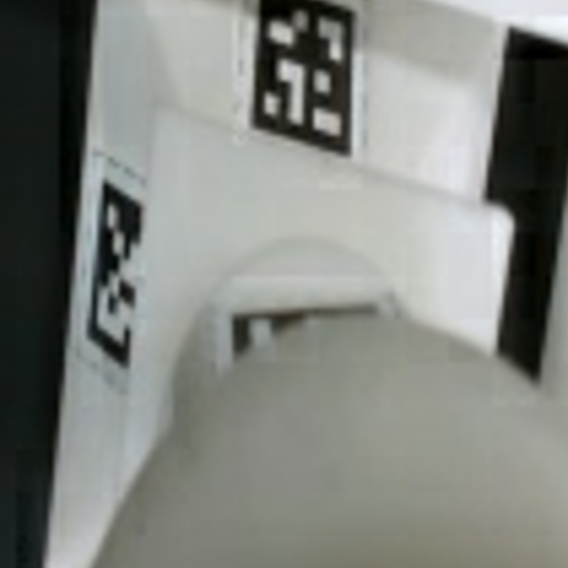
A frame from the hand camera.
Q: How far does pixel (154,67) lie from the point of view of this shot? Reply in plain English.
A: Somewhere near 17.1 cm.
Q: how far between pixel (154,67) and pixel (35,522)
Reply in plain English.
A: Somewhere around 7.1 cm.
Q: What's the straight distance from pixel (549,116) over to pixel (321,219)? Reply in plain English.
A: The distance is about 8.9 cm.
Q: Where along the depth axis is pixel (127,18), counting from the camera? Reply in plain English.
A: Its depth is about 17.2 cm.
